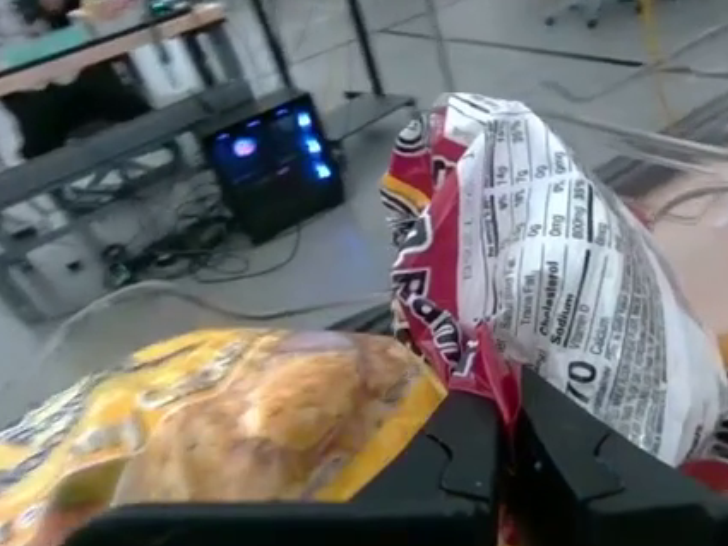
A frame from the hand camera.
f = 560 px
**Question:** pixel (151, 416) vs pixel (0, 351), which is further away
**Answer:** pixel (0, 351)

**Question:** what depth is pixel (86, 154) at
(in feet) Number only.
**Answer:** 7.5

**Question:** In terms of depth, which comes first from the camera: pixel (537, 324) or pixel (187, 257)?
**Answer:** pixel (537, 324)

**Question:** Work out how far pixel (2, 368) is from the camera's viewpoint. (in feet) Number only.
**Answer:** 7.2

**Question:** Tell me if pixel (581, 106) is nearer to the camera than 5 feet.
**Answer:** nope

**Question:** How far off is pixel (0, 351) from pixel (187, 257)? (in feet) Number only.
**Answer:** 2.5

